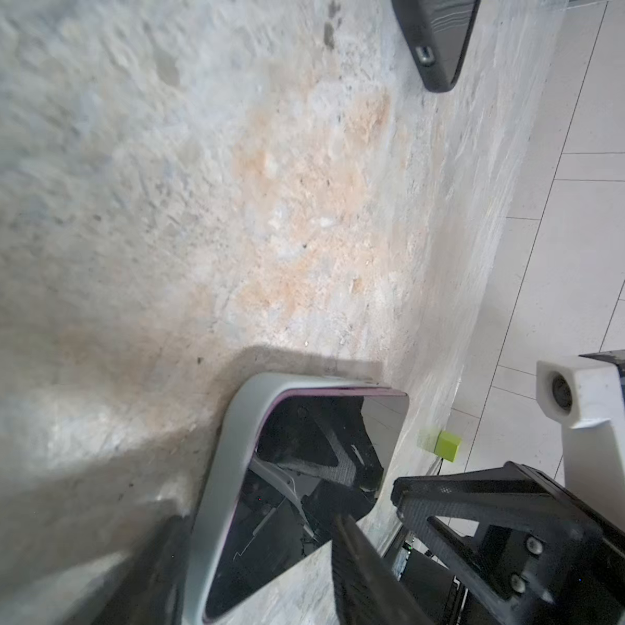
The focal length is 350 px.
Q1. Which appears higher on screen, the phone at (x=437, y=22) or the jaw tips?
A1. In the image, the phone at (x=437, y=22) appears higher than the jaw tips.

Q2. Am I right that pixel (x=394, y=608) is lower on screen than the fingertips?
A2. Yes.

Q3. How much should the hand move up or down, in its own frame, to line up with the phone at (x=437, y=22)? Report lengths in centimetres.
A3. I'd say 12.6 centimetres up.

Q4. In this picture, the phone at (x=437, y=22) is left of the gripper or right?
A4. From what I can see, right.

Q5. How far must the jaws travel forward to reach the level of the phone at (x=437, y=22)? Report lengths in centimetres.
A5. 10.4 centimetres ahead.

